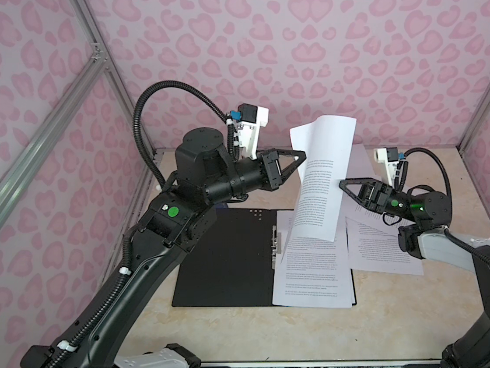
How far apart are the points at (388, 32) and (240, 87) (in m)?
0.48
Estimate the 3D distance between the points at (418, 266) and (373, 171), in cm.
36.4
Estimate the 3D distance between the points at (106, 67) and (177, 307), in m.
0.71
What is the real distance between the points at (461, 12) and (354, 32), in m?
0.29
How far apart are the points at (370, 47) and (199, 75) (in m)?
0.53
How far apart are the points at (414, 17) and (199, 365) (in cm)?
101.7
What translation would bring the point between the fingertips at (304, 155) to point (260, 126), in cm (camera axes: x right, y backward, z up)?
-7.6, 5.8, 4.3
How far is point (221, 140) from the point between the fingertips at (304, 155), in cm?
18.8
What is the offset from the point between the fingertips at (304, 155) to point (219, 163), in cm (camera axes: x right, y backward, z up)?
-12.5, 14.4, -2.1
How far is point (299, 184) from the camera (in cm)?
60.7
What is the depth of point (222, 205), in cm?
105.8
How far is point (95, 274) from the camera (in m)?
0.94
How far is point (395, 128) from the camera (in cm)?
120.7
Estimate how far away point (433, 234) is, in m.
0.66
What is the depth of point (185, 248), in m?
0.47
